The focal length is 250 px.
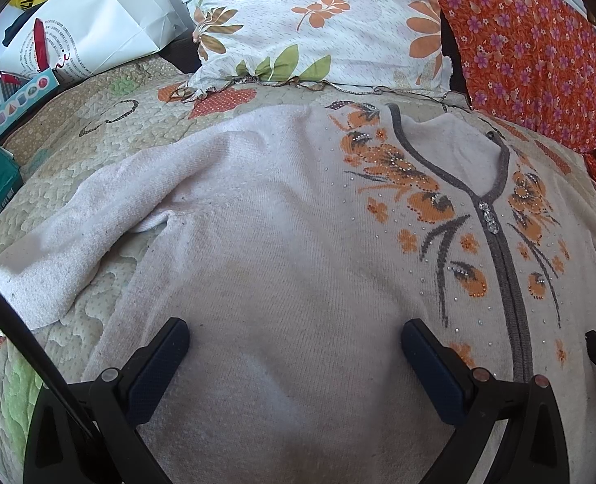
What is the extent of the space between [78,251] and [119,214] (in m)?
0.037

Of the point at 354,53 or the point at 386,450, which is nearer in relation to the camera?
the point at 386,450

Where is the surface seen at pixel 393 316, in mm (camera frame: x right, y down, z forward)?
(44, 34, 107)

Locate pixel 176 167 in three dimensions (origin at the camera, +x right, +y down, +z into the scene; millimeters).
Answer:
(-81, -50, 149)

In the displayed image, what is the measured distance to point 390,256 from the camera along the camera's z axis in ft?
0.421

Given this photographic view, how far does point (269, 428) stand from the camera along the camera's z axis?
0.076 meters

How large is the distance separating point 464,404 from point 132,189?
194 millimetres

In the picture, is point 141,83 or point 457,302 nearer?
point 457,302

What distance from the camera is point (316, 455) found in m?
0.068

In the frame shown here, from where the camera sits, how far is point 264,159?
0.597 ft

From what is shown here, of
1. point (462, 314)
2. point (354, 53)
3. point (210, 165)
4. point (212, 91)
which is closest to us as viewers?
point (462, 314)

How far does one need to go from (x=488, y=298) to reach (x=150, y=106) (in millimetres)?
432

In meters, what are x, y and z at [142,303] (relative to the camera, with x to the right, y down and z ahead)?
(-0.078, 0.030, 0.106)

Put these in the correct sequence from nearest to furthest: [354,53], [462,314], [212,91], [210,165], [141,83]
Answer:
[462,314], [210,165], [354,53], [212,91], [141,83]

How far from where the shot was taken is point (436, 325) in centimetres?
10.2

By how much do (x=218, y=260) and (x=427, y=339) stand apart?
0.346 feet

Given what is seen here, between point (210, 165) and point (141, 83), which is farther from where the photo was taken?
point (141, 83)

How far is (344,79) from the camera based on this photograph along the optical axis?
0.947ft

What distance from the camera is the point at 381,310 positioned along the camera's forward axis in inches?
4.28

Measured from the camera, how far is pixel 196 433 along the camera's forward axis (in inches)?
2.82

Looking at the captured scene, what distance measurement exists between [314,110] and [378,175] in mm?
99

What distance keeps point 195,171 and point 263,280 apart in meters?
0.098

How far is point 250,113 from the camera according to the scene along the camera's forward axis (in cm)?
20.0
